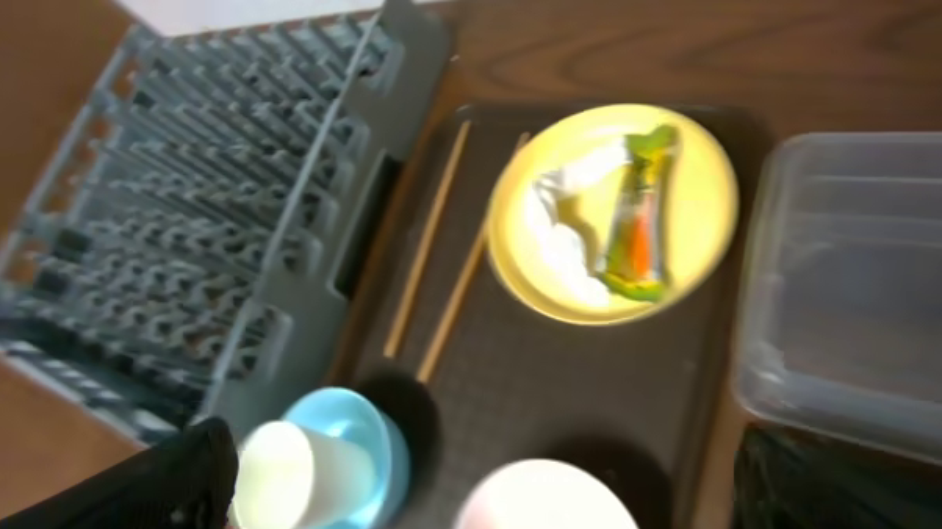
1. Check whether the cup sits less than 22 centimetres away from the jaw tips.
no
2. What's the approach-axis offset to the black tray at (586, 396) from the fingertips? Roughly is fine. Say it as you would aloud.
twenty-two centimetres
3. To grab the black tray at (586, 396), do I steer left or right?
right
